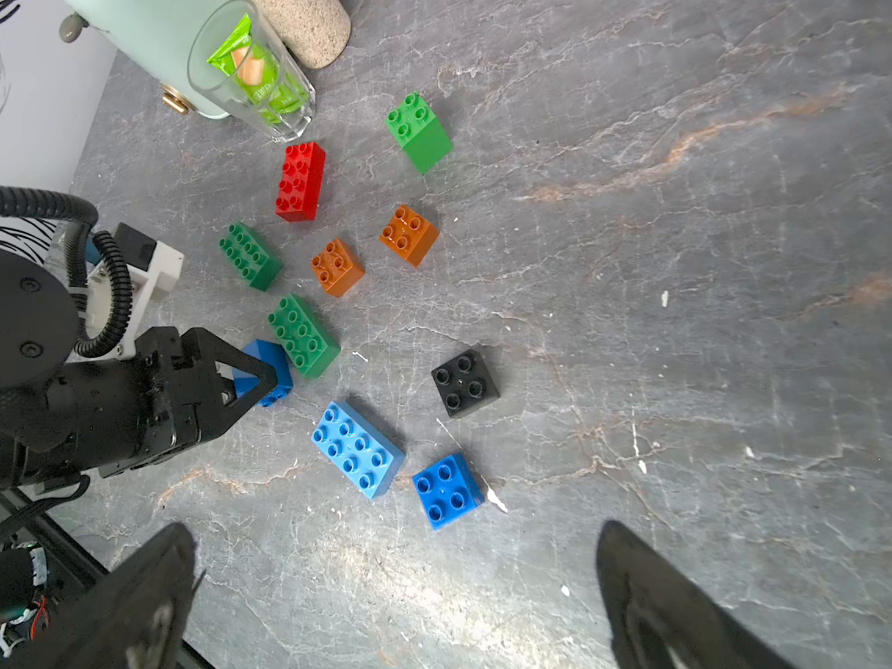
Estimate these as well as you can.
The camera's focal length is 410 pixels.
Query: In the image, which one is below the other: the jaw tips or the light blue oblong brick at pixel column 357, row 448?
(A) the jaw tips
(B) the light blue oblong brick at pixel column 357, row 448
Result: A
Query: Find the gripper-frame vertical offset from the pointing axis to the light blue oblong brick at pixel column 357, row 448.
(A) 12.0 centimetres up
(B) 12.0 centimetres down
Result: B
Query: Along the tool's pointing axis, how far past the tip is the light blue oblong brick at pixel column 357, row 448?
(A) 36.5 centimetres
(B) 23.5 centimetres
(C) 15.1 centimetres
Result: C
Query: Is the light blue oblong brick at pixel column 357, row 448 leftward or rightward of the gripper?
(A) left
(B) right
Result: A
